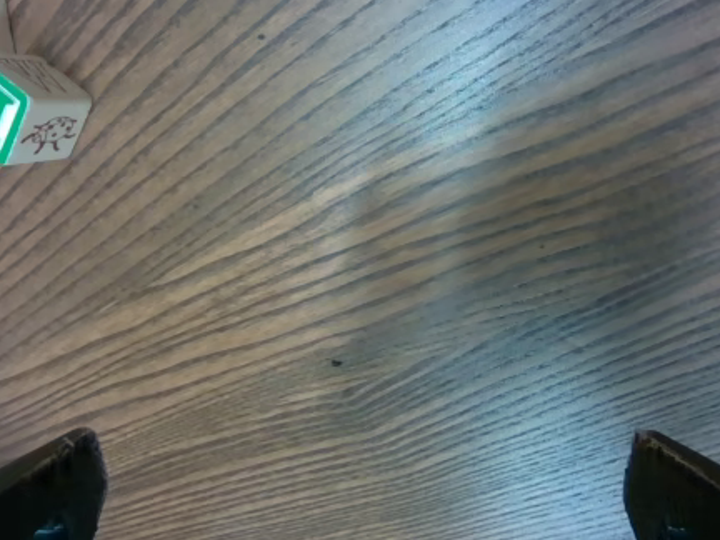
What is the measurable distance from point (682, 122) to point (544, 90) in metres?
0.041

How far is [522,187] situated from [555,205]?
1.2 cm

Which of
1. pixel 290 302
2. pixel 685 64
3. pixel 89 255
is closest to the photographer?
pixel 685 64

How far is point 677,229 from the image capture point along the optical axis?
6.53 inches

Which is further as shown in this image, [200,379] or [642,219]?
[200,379]

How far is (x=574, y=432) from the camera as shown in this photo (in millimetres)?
194

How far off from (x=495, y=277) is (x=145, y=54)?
0.151 m

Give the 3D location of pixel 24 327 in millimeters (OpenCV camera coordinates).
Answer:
(-159, 27, 256)

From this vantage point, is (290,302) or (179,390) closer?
(290,302)

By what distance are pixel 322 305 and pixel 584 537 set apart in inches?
5.23

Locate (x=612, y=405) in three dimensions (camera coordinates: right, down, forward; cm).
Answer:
(8.8, 4.7, 18.8)

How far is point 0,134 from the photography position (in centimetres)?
18.9

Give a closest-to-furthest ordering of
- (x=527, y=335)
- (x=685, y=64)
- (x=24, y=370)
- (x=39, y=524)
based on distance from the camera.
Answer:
(x=39, y=524), (x=685, y=64), (x=527, y=335), (x=24, y=370)

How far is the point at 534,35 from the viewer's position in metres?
0.162

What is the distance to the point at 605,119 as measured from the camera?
0.163 metres

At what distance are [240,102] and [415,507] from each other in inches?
6.82

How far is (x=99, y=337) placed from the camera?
24.4 cm

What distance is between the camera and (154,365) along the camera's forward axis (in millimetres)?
240

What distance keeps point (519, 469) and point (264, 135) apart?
6.15 inches

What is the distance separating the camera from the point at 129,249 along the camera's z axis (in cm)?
22.5

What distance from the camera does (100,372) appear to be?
250mm

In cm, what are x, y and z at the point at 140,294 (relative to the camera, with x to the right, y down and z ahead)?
(-9.3, 1.0, 23.1)
